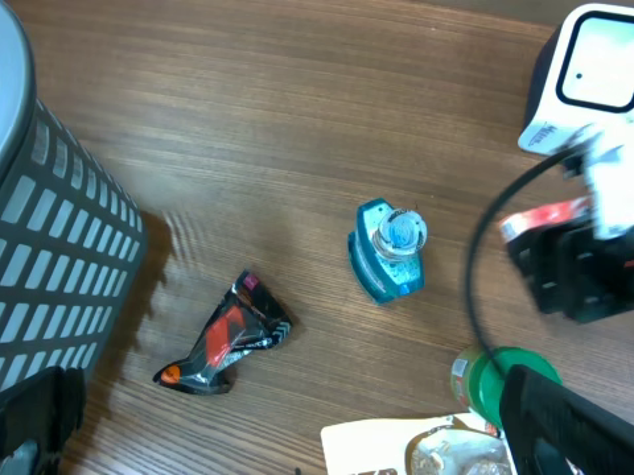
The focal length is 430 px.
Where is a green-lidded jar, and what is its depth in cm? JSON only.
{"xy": [477, 381], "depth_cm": 34.0}
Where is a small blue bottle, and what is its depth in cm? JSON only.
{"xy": [386, 242], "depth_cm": 27.6}
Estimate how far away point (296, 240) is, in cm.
46.0
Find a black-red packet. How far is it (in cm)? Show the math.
Pixel: (248, 325)
Edges: (189, 392), (271, 295)
Size in pixels = sqrt((271 - 189)^2 + (392 - 295)^2) = 127 px
Actual size ≈ 12.1 cm
Distance from the camera = focal length * actual size / size in pixels = 430 * 12.1 / 127 = 41.0 cm
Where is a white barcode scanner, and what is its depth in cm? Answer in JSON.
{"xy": [600, 54], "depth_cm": 39.2}
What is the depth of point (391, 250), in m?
0.275
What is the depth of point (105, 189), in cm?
33.6
